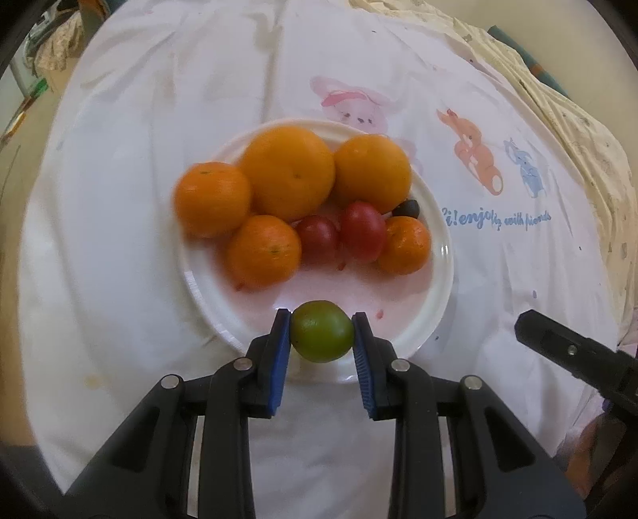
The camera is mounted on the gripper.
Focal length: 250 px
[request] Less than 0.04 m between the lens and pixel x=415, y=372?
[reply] no
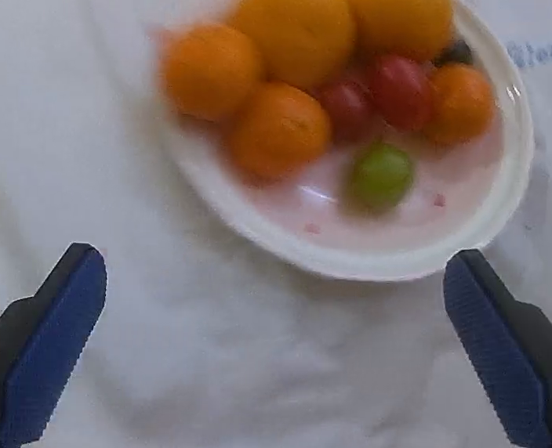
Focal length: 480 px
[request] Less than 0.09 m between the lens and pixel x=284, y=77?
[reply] no
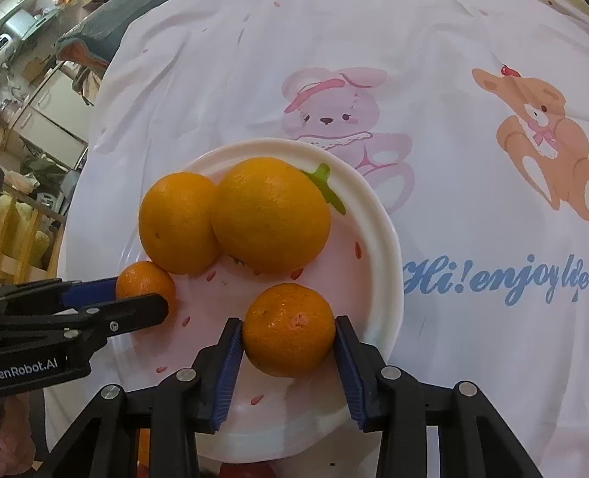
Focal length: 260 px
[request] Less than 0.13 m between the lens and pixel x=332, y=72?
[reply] no
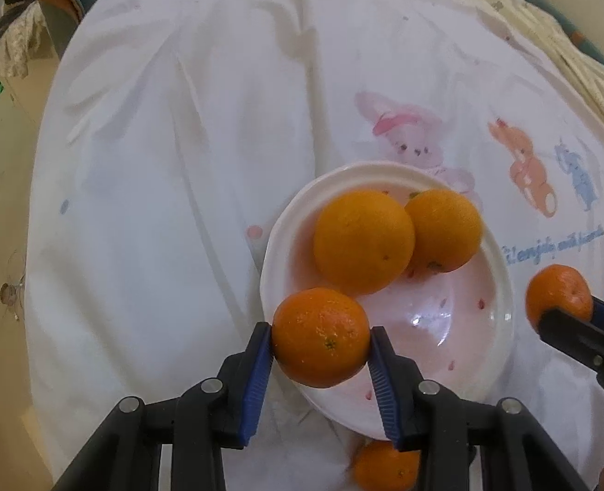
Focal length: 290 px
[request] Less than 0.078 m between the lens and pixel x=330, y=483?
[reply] no
